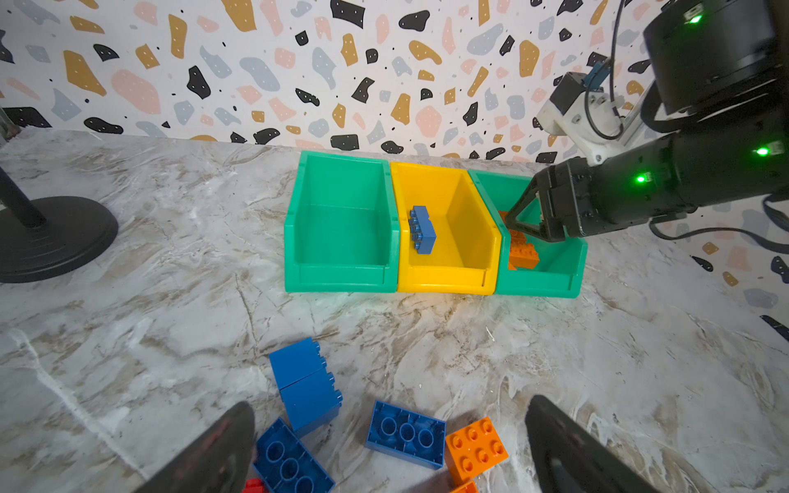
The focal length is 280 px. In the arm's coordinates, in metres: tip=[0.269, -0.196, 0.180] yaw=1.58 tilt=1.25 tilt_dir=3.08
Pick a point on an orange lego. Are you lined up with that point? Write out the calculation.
Orange lego: at (475, 449)
Spot straight below the gripper: (347, 486)
Gap right in the image ≈ 0.102 m
Gap up in the image ≈ 0.022 m
Image right, in the arm's axes = (cos(yaw), sin(yaw)) = (cos(1.58), sin(1.58)) = (-0.009, 1.000)
Image up, in the arm's axes = (-sin(yaw), cos(yaw)) = (-1.000, -0.009)
Move = gap right × image right + gap up × image up = 0.102 × (-0.009, 1.000) + 0.022 × (-1.000, -0.009) = (-0.023, 0.102) m
Target = tip + move = (0.269, -0.196) + (-0.023, 0.102) = (0.246, -0.094) m
Length of the move = √((-0.023)² + 0.102²) = 0.105 m
Lined up (within 0.02 m)? 0.105 ≥ 0.02, so no
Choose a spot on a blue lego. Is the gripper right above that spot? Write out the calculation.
Blue lego: at (407, 435)
Spot straight below the gripper: (347, 486)
Gap right in the image ≈ 0.045 m
Gap up in the image ≈ 0.031 m
Image right, in the arm's axes = (cos(yaw), sin(yaw)) = (cos(1.58), sin(1.58)) = (-0.009, 1.000)
Image up, in the arm's axes = (-sin(yaw), cos(yaw)) = (-1.000, -0.009)
Move = gap right × image right + gap up × image up = 0.045 × (-0.009, 1.000) + 0.031 × (-1.000, -0.009) = (-0.031, 0.045) m
Target = tip + move = (0.269, -0.196) + (-0.031, 0.045) = (0.238, -0.151) m
Length of the move = √((-0.031)² + 0.045²) = 0.055 m
Lined up (within 0.02 m)? 0.055 ≥ 0.02, so no
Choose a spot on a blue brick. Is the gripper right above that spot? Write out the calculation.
Blue brick: at (423, 233)
Spot straight below the gripper: (347, 486)
Gap right in the image ≈ 0.073 m
Gap up in the image ≈ 0.249 m
Image right, in the arm's axes = (cos(yaw), sin(yaw)) = (cos(1.58), sin(1.58)) = (-0.009, 1.000)
Image up, in the arm's axes = (-sin(yaw), cos(yaw)) = (-1.000, -0.009)
Move = gap right × image right + gap up × image up = 0.073 × (-0.009, 1.000) + 0.249 × (-1.000, -0.009) = (-0.250, 0.071) m
Target = tip + move = (0.269, -0.196) + (-0.250, 0.071) = (0.019, -0.125) m
Length of the move = √((-0.250)² + 0.071²) = 0.260 m
Lined up (within 0.02 m)? 0.260 ≥ 0.02, so no
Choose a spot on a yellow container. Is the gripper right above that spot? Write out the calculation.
Yellow container: at (461, 271)
Spot straight below the gripper: (347, 486)
Gap right in the image ≈ 0.110 m
Gap up in the image ≈ 0.181 m
Image right, in the arm's axes = (cos(yaw), sin(yaw)) = (cos(1.58), sin(1.58)) = (-0.009, 1.000)
Image up, in the arm's axes = (-sin(yaw), cos(yaw)) = (-1.000, -0.009)
Move = gap right × image right + gap up × image up = 0.110 × (-0.009, 1.000) + 0.181 × (-1.000, -0.009) = (-0.182, 0.108) m
Target = tip + move = (0.269, -0.196) + (-0.182, 0.108) = (0.087, -0.088) m
Length of the move = √((-0.182)² + 0.108²) = 0.212 m
Lined up (within 0.02 m)? 0.212 ≥ 0.02, so no
